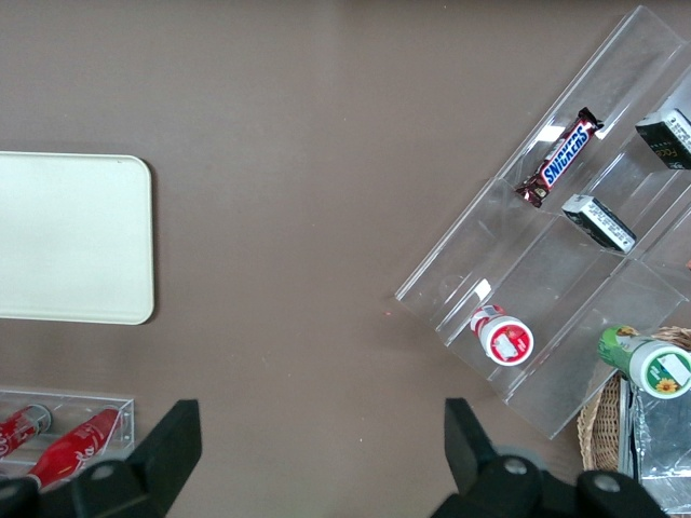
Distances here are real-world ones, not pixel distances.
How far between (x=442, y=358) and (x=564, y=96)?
15.71 inches

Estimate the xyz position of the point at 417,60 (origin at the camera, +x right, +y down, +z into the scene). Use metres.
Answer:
(0.088, -0.265, 0.584)

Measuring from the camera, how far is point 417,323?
2.082 feet

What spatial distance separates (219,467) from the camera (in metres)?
0.685

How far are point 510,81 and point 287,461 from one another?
648mm

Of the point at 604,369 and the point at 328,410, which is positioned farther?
the point at 328,410

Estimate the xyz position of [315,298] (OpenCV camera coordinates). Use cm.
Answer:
(-5.4, 6.3, 63.8)

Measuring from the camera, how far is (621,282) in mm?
582

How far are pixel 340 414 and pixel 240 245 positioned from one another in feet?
0.986

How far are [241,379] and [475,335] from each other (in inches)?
14.12

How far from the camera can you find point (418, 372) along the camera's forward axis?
2.106ft

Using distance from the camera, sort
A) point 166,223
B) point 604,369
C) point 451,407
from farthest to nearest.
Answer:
1. point 166,223
2. point 604,369
3. point 451,407

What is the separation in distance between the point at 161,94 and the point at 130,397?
0.466 metres

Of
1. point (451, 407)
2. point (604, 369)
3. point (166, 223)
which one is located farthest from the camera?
point (166, 223)

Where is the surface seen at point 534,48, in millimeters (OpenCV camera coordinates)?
(243, -276, 573)

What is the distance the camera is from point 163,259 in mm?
645

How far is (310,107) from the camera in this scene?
0.600m

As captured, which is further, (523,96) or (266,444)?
(266,444)

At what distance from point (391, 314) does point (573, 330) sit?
0.836 feet

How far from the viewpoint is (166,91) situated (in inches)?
24.04

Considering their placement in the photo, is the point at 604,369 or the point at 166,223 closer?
the point at 604,369

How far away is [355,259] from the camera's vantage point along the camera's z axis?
2.057 ft

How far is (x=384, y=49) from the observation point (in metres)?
0.584
